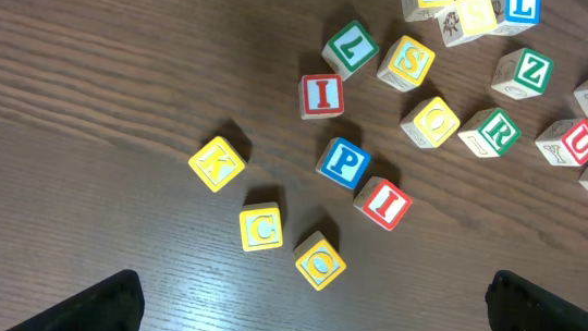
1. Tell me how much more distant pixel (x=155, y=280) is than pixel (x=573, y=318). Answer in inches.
8.8
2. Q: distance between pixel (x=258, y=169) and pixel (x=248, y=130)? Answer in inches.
1.3
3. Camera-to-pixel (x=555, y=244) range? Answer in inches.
12.3
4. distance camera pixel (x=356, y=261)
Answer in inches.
11.8
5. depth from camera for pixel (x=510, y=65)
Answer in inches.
11.2
